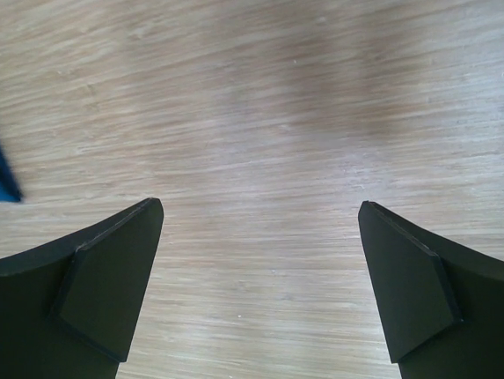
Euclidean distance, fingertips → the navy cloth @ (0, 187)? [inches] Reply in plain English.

Straight-line range from the fingertips to the navy cloth @ (0, 187): 10 inches.

